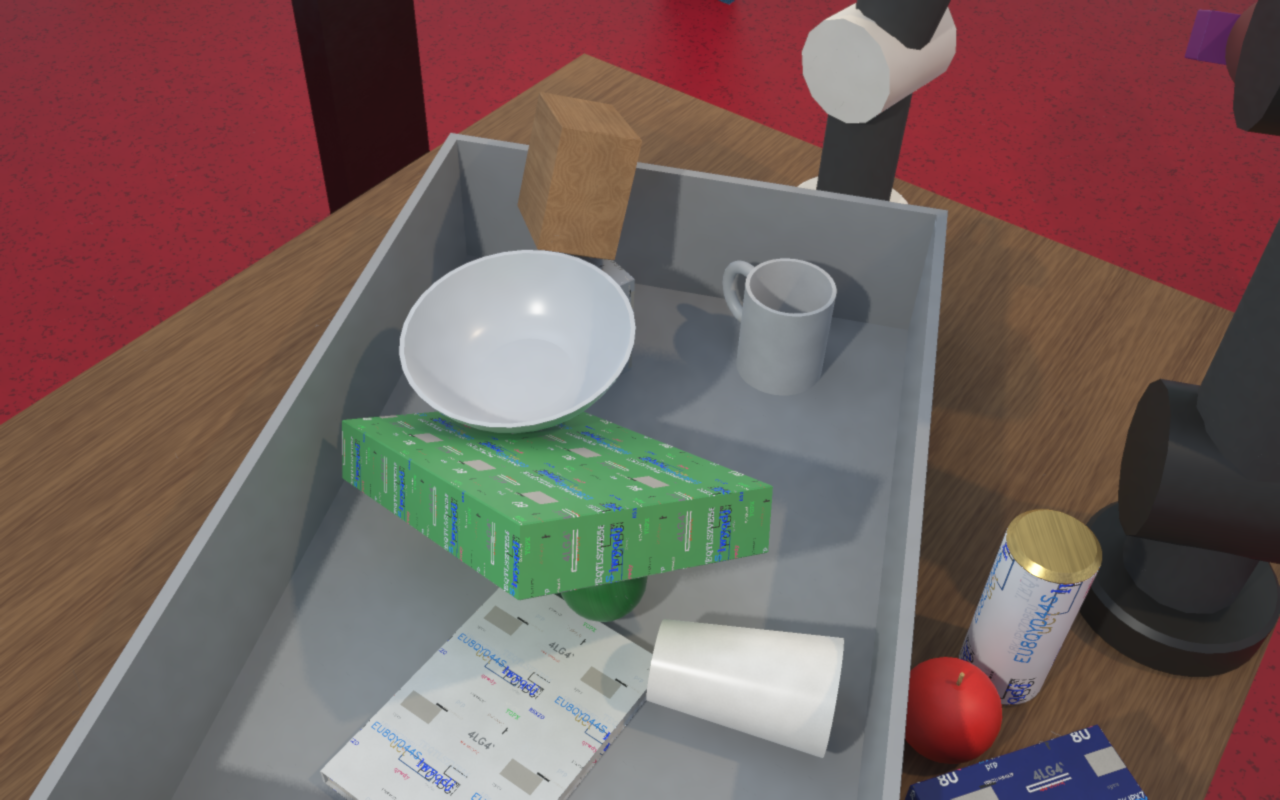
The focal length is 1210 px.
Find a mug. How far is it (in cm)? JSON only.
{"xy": [776, 336], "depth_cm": 90.4}
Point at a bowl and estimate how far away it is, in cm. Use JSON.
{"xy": [517, 340], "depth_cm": 84.8}
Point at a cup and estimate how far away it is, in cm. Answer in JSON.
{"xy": [750, 680], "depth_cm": 68.8}
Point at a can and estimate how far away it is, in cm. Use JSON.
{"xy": [1031, 601], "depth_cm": 68.2}
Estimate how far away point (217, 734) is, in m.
0.724
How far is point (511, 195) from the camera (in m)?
1.002
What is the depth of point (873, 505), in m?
0.868
